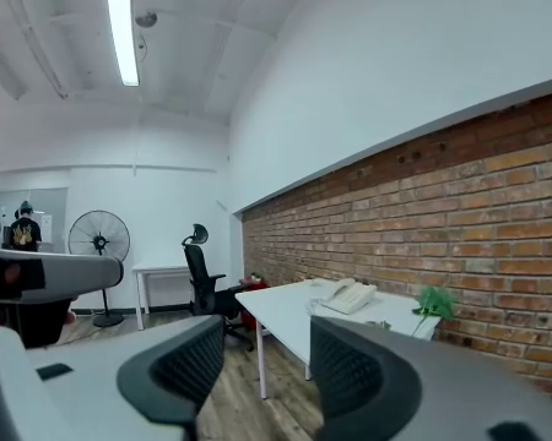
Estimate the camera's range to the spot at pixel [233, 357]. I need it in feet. 4.3
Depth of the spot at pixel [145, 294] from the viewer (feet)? 6.7
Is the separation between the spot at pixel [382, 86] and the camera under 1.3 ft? no
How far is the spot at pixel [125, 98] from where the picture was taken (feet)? 6.7
